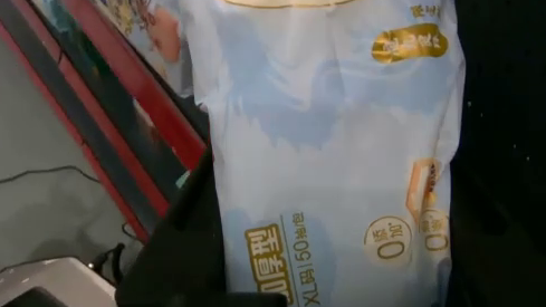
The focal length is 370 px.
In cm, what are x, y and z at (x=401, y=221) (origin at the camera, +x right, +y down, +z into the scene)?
(2.8, 1.5, 8.1)

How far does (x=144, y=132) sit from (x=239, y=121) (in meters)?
0.794

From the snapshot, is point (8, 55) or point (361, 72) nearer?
point (361, 72)

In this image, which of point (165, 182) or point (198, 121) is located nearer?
point (198, 121)

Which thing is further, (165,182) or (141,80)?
(165,182)

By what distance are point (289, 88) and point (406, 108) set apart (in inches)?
1.01

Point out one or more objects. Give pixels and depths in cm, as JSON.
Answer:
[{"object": "held pack", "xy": [319, 146], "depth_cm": 7.8}]

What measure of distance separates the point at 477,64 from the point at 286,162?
446mm

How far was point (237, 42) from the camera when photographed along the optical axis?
7.8 centimetres

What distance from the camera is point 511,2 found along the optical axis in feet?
1.247

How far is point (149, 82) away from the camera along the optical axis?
0.425 metres

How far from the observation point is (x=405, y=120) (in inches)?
3.08

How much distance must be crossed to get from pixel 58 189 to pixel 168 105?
109.3 centimetres

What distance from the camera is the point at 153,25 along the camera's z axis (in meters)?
0.350

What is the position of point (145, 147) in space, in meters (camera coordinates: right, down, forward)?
(-0.270, -0.013, 0.812)

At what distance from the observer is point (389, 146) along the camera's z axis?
0.258 feet

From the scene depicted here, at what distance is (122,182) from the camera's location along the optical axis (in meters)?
1.147

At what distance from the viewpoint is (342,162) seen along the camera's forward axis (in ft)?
0.259
